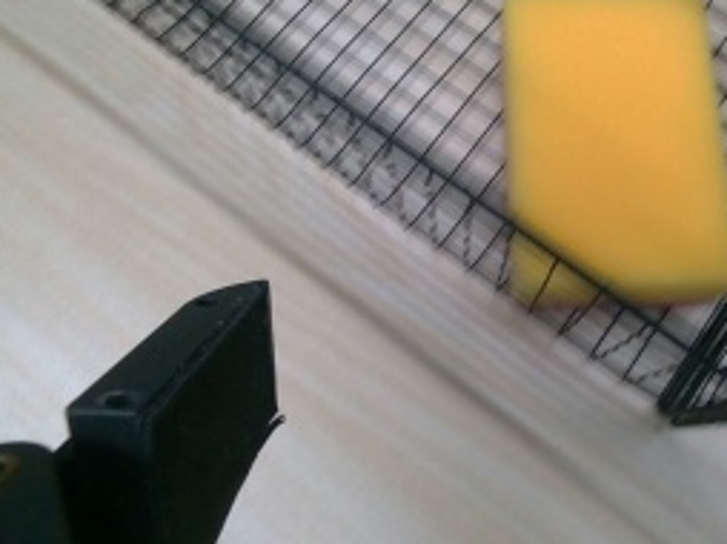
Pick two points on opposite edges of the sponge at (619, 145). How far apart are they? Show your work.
Real size ≈ 6.8 cm
Opposite edges: (508, 150), (723, 142)
Size in pixels = √((723 − 508)² + (150 − 142)²) = 215 px
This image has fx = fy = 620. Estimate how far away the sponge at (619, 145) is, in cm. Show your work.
Depth = focal length × real size ÷ size in pixels = 620 × 6.8 ÷ 215 = 19.6 cm
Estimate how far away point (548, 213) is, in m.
0.19
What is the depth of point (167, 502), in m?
0.07
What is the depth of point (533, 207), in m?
0.19
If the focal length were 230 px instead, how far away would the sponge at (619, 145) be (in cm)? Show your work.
Depth = focal length × real size ÷ size in pixels = 230 × 6.8 ÷ 215 = 7.3 cm
